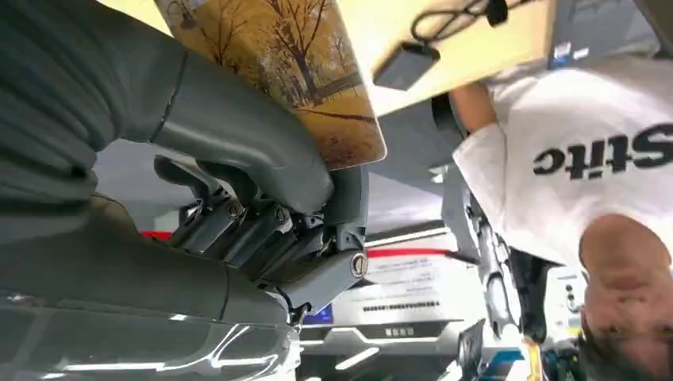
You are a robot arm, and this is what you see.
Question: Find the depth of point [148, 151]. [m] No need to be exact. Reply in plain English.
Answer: Point [148, 151] has a depth from the camera of 2.21 meters.

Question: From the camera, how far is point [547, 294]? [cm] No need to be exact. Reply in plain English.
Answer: Along the camera's viewing axis, point [547, 294] is 166 centimeters out.

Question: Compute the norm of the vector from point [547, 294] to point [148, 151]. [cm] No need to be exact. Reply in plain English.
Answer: Point [547, 294] and point [148, 151] sit about 244 centimeters from each other.

